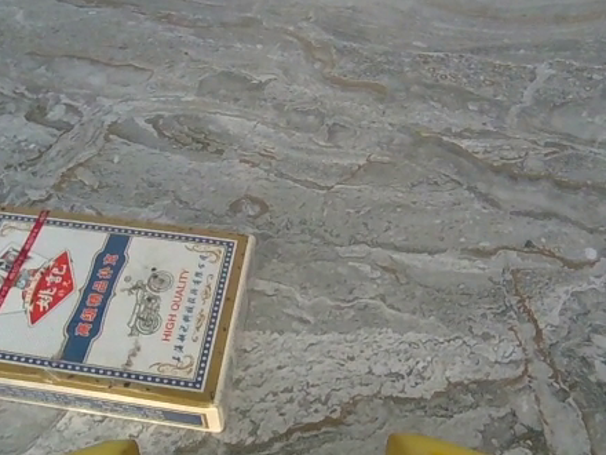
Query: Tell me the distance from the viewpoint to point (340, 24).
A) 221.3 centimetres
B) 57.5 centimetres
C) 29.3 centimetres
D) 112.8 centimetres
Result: C)
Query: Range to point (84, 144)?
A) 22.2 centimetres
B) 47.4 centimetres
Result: A)
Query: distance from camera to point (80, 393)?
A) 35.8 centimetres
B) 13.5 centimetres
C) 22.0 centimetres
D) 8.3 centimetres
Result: B)
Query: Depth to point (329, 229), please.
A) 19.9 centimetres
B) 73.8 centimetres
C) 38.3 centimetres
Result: A)
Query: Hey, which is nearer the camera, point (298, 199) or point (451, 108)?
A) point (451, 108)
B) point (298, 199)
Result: B)
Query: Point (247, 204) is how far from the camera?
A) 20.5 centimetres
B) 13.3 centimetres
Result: A)
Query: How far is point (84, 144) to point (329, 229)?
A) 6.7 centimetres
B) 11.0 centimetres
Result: B)
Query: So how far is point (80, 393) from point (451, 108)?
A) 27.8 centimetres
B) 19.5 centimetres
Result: B)
